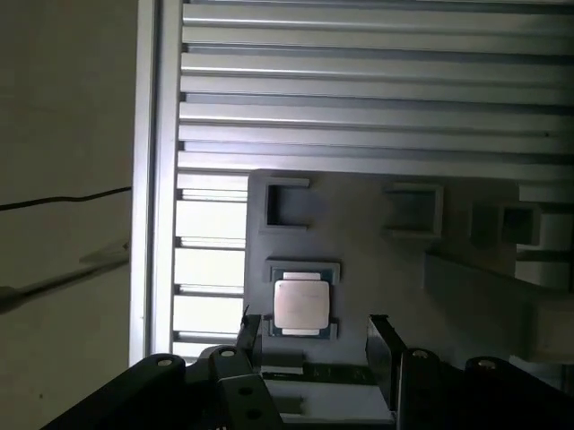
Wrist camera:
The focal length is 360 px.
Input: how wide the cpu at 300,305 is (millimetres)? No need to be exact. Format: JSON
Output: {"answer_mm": 42}
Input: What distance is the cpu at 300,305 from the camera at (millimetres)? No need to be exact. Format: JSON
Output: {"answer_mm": 270}
